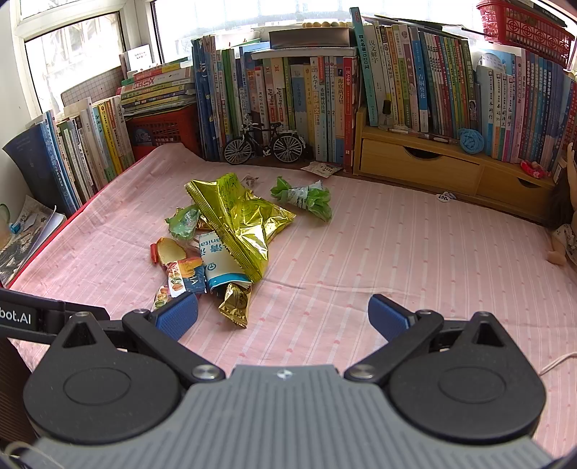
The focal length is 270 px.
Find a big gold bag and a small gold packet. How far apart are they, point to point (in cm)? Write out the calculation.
Big gold bag: pixel (245, 219), depth: about 36.0 cm
Small gold packet: pixel (236, 303), depth: about 28.8 cm
Difference in the image plane: about 9.6 cm
Depth difference = 36.0 - 28.8 = 7.2 cm
Total distance = sqrt(difference in the image plane^2 + depth difference^2) = sqrt(9.6^2 + 7.2^2) = 12.0 cm
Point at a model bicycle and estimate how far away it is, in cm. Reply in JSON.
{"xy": [264, 144], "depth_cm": 57.0}
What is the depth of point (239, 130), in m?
0.574
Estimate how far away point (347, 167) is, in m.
0.520
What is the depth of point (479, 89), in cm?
34.4
